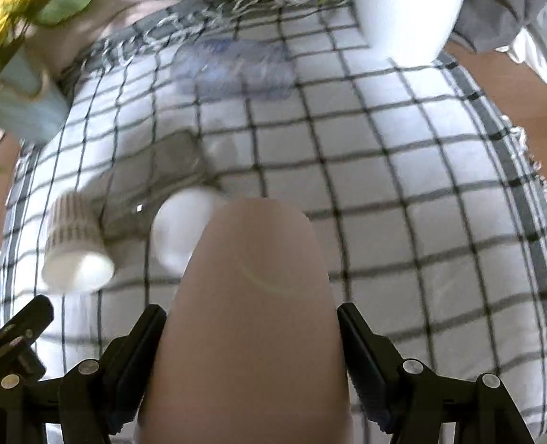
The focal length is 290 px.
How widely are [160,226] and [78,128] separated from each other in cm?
31.0

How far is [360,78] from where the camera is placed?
293 mm

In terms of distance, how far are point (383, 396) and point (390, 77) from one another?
0.32m

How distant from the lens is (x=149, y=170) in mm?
295

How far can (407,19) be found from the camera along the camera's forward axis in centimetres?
23.1

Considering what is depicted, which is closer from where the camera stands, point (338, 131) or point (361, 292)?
point (361, 292)

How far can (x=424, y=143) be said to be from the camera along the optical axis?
0.823 ft

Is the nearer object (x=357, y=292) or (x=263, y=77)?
(x=357, y=292)

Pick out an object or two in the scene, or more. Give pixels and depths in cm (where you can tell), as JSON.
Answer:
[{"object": "beige-pink cup", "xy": [250, 333], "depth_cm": 7.8}, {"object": "white plant pot", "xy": [407, 0]}, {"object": "checked cloth", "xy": [411, 237], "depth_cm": 22.3}]

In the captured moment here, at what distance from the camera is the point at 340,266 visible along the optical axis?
0.23 metres

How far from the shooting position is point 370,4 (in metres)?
0.24

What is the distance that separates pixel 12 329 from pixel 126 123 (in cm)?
30.1

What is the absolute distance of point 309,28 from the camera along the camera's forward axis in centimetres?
34.2

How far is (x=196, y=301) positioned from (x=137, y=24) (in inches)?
19.32

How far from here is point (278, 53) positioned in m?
0.25

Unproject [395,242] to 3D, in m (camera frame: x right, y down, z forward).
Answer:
(0.100, 0.016, 0.224)

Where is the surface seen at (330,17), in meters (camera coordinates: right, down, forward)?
(0.089, -0.295, 0.343)

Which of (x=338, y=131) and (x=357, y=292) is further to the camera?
(x=338, y=131)
